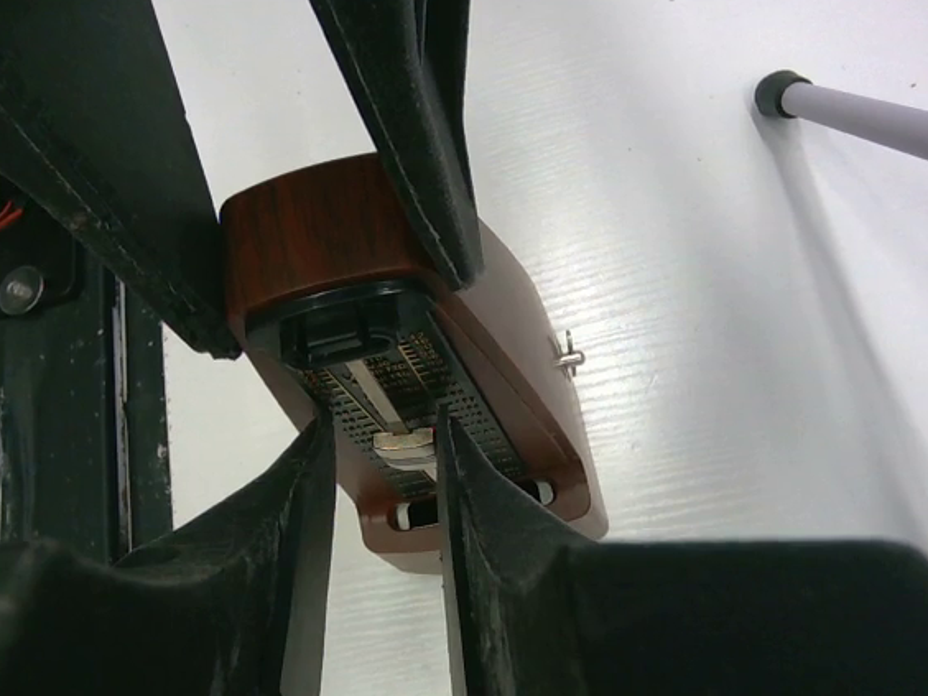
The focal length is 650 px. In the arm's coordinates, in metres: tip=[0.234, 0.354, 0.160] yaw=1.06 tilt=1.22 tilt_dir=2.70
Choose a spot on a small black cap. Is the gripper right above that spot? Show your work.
Small black cap: at (769, 89)
Going straight down, the gripper lands at: (387, 432)
Error right in the image ≈ 0.149 m
Error up in the image ≈ 0.174 m
Image right, in the arm's axes = (cos(yaw), sin(yaw)) = (cos(1.06), sin(1.06)) = (0.489, 0.872)
Image up, in the arm's axes = (-sin(yaw), cos(yaw)) = (-0.872, 0.489)
Move = error right × image right + error up × image up = 0.149 × (0.489, 0.872) + 0.174 × (-0.872, 0.489) = (-0.079, 0.215) m
Goal = tip + move = (0.234, 0.354) + (-0.079, 0.215) = (0.155, 0.569) m
Length of the move = √((-0.079)² + 0.215²) = 0.229 m
Lined up (within 0.02 m)? 0.229 ≥ 0.02, so no
